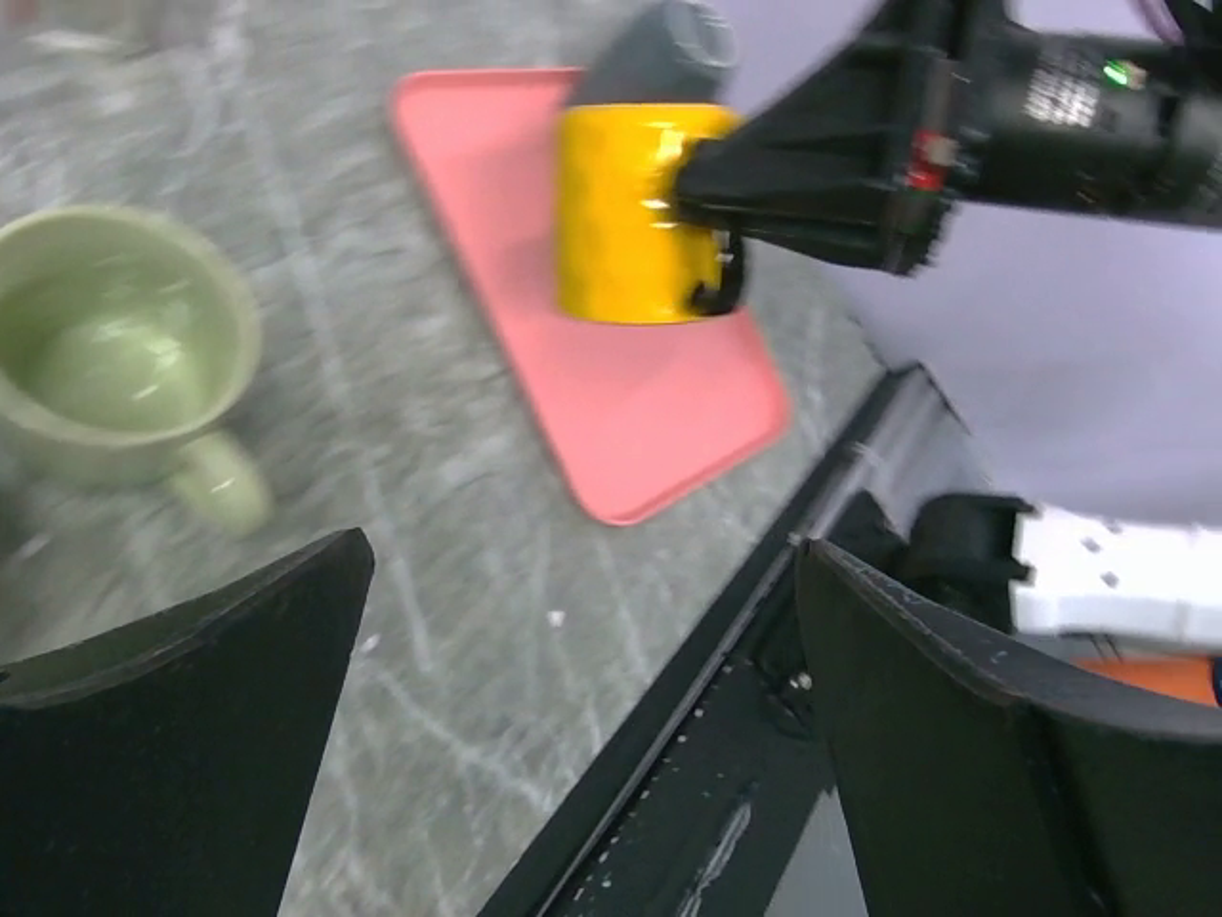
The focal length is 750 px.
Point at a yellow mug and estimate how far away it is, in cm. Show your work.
Position in the image: (634, 266)
Opposite edges: (642, 324), (649, 104)
Size in the image = √((649 − 642)² + (324 − 104)²) = 220 px
True size ≈ 8.4 cm
Depth = focal length × true size ÷ size in the image = 750 × 8.4 ÷ 220 = 28.6 cm
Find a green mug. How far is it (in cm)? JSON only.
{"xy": [128, 319], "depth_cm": 32.7}
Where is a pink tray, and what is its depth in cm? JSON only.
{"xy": [646, 411], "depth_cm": 50.6}
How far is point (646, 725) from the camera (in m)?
0.446
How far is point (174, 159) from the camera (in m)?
0.368
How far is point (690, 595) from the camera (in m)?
0.488
